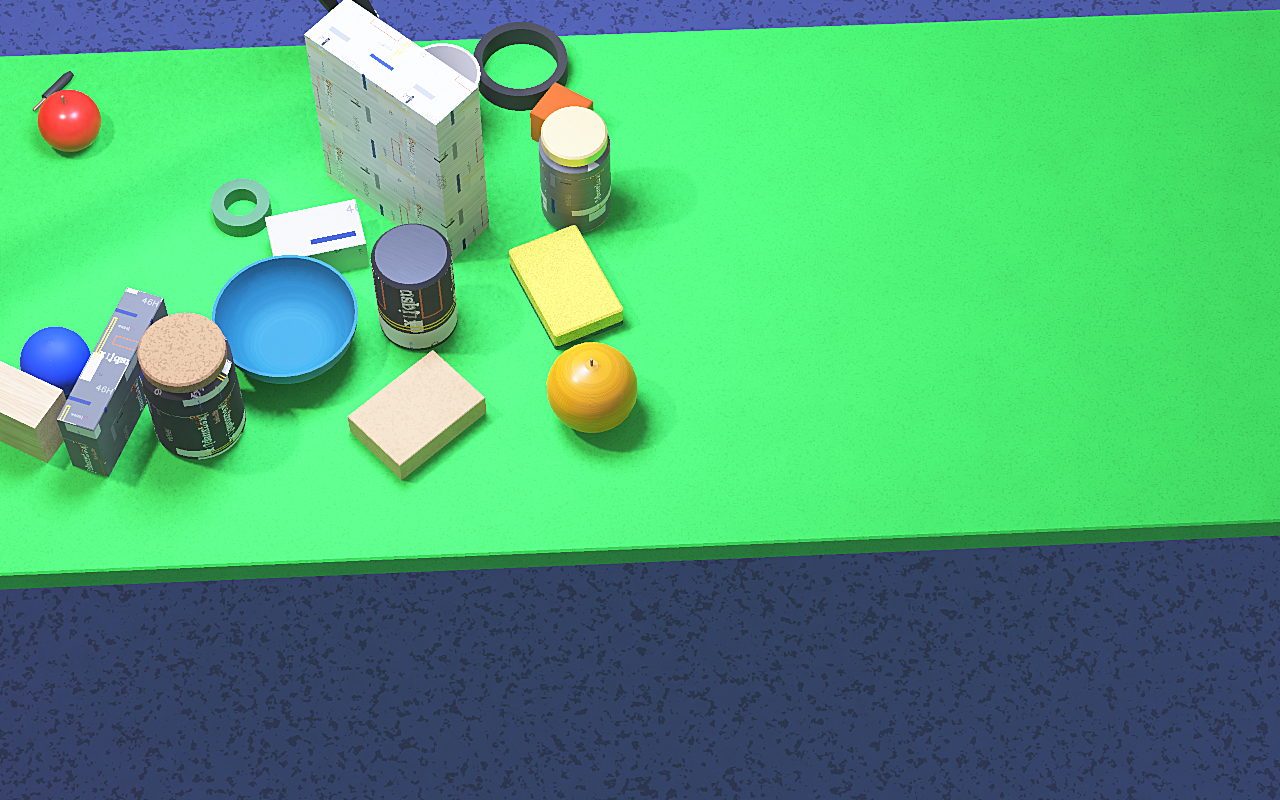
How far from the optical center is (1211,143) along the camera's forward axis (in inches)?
104.64

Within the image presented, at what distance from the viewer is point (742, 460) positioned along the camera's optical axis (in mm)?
2467

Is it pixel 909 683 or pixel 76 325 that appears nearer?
pixel 76 325

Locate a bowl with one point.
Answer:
(286,318)

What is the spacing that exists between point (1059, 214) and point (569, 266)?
48.2cm

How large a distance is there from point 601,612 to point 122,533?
84.3 cm

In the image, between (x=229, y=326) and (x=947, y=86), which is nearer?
(x=229, y=326)

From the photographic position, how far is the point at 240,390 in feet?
8.040

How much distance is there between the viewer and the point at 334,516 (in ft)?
7.988

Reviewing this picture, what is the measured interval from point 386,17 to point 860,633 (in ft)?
3.601

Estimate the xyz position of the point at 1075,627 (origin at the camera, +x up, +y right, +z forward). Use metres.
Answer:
(-0.265, 0.508, 3.134)

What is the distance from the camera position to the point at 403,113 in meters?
2.422

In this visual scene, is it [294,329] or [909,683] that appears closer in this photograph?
[294,329]

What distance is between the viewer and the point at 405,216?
2574mm

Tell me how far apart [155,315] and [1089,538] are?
87.5 centimetres

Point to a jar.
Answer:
(191,386)

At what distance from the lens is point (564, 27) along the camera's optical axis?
3.602m

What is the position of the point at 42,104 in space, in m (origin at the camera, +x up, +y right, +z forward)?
(0.288, -0.583, 2.621)

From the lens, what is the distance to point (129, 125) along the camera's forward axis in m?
2.666
